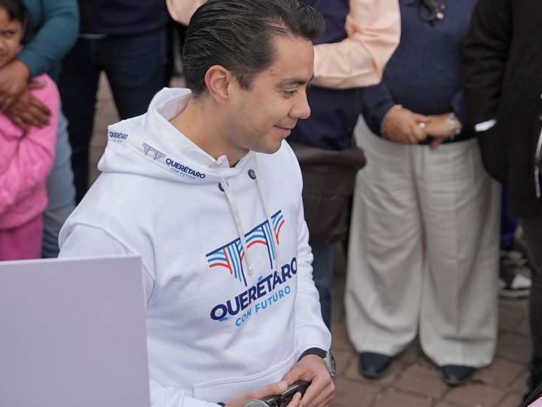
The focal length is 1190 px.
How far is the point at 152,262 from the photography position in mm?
2522

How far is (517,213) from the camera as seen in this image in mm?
4669

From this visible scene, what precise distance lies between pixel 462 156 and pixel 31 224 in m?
1.81

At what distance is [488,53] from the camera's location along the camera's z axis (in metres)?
4.65

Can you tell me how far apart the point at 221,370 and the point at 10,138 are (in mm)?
2468

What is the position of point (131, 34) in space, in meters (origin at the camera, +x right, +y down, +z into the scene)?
(-0.63, -0.76, 5.49)

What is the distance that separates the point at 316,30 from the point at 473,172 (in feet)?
7.95

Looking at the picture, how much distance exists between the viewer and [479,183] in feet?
16.6

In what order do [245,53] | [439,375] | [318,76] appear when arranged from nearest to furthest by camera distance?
[245,53]
[318,76]
[439,375]

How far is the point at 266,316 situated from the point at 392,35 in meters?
2.06

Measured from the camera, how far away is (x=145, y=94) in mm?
5662

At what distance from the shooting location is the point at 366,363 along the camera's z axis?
5186 mm

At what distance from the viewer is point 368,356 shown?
5.21 meters

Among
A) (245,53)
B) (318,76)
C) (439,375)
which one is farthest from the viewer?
(439,375)

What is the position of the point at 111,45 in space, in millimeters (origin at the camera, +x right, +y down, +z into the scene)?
(-719, -715, 5508)

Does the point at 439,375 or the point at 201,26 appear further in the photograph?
the point at 439,375

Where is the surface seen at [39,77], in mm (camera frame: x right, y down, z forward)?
(-934, -508, 4960)

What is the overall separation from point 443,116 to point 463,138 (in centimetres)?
15

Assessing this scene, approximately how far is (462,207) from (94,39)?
1.83 meters

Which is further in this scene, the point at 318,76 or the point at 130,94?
the point at 130,94

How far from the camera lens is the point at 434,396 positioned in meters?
5.02

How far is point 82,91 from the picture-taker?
563 cm
